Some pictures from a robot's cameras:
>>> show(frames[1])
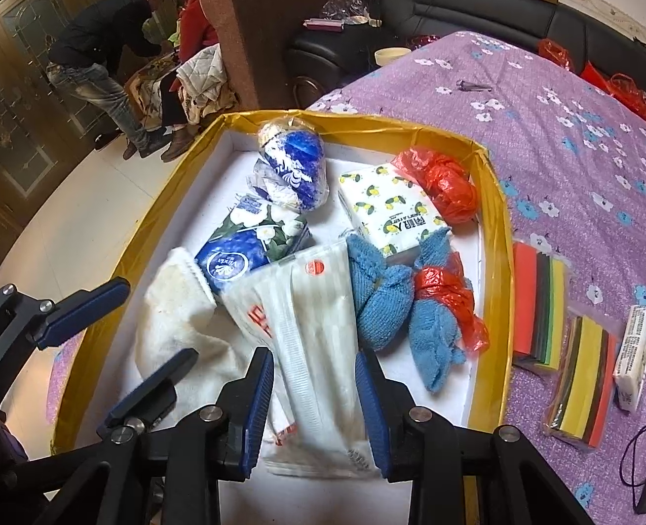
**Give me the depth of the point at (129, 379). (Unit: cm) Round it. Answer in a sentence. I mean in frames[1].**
Judging by eye, the point at (129, 379) is 17cm from the camera.

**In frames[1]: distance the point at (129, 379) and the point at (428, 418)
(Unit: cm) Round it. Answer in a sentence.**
Measured in 3D, the distance from the point at (129, 379) to the point at (428, 418) is 19cm.

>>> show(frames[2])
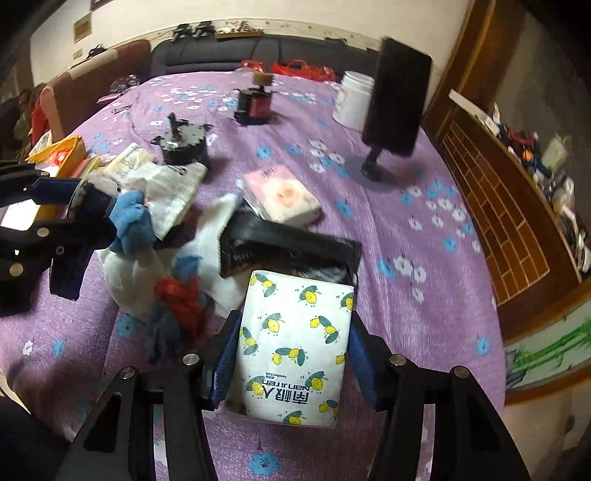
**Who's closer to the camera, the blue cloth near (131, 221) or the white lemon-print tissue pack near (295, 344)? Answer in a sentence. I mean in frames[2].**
Of the white lemon-print tissue pack near (295, 344) and the blue cloth near (131, 221), the one nearer the lens is the white lemon-print tissue pack.

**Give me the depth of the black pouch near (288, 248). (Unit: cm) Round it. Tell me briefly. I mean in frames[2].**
The black pouch near (288, 248) sits 17cm from the camera.

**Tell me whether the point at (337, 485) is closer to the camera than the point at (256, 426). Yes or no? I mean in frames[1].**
No

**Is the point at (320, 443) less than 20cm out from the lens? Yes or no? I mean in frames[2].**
Yes

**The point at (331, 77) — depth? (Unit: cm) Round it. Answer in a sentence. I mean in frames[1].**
The picture puts the point at (331, 77) at a depth of 105cm.

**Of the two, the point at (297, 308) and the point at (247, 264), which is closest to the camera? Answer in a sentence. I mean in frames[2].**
Of the point at (247, 264) and the point at (297, 308), the one nearer the lens is the point at (297, 308).

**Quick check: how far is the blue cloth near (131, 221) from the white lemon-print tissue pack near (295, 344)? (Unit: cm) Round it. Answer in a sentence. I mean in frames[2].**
The straight-line distance between the blue cloth near (131, 221) and the white lemon-print tissue pack near (295, 344) is 16cm.

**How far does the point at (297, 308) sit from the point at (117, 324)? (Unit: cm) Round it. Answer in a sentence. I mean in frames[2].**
Measured in 3D, the distance from the point at (117, 324) to the point at (297, 308) is 17cm.

